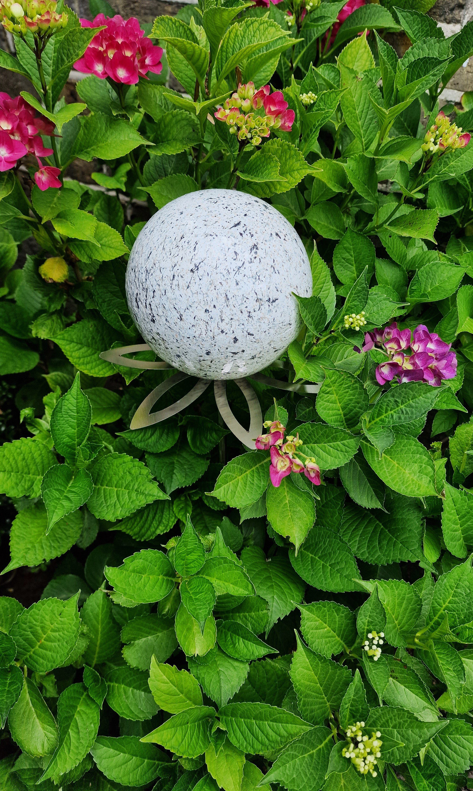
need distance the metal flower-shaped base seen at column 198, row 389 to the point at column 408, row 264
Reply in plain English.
Close to 32.3 centimeters.
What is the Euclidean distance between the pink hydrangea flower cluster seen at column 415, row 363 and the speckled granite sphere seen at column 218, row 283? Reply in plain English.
Close to 26.4 centimeters.
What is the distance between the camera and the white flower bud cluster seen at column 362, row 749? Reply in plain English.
The camera is 61.9 centimeters from the white flower bud cluster seen at column 362, row 749.
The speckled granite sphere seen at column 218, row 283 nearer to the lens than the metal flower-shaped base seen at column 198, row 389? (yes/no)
yes
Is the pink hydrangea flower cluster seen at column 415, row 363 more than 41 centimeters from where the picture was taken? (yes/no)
yes
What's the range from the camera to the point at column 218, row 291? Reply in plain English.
The depth is 62.9 centimeters.
